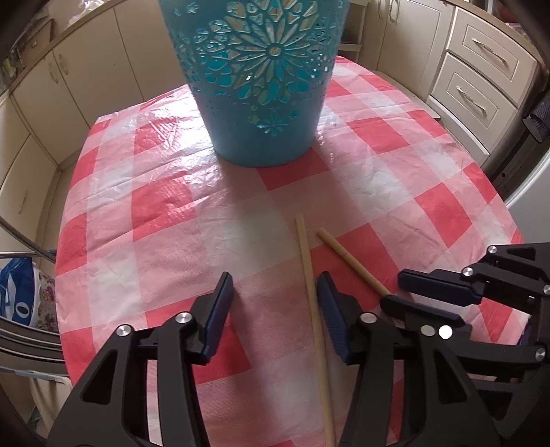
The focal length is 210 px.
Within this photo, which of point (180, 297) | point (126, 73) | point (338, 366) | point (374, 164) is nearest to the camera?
point (338, 366)

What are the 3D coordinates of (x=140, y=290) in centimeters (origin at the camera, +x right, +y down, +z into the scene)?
(-9.3, 4.6, 12.1)

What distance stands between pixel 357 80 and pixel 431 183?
21.0 centimetres

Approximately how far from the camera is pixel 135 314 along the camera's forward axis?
112 millimetres

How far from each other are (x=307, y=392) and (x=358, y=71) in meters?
0.424

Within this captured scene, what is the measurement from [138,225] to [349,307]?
0.159 m

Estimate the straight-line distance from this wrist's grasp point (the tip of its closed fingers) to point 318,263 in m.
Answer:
0.031

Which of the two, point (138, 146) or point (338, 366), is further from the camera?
point (138, 146)

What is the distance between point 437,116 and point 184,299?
3.009 ft

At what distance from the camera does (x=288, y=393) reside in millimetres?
92

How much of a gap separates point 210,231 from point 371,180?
0.449 feet

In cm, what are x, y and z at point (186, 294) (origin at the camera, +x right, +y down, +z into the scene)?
(-5.6, 4.5, 12.2)

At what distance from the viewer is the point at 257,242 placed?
141mm

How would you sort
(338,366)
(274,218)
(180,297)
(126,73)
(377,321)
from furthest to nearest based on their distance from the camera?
(126,73) > (274,218) > (180,297) > (338,366) > (377,321)

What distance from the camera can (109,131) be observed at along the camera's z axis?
21.4 centimetres

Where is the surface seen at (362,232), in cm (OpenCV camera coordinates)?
(6.4, 0.6, 14.3)

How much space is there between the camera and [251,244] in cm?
14.0

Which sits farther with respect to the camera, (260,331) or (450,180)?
(450,180)

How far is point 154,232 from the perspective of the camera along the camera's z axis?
0.143 metres

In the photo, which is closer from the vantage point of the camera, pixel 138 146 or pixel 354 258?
pixel 354 258

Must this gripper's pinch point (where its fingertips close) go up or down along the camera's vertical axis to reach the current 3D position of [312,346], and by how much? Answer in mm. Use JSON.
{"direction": "down", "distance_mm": 36}

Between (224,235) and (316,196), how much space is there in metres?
0.073

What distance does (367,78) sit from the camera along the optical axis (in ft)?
0.870

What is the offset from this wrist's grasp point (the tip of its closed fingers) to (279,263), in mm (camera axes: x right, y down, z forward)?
(4, -10, 3)

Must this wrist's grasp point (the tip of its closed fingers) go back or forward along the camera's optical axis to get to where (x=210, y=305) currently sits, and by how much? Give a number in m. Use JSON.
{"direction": "back", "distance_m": 0.041}

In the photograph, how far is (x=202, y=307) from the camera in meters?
0.089

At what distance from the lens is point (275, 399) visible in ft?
0.297
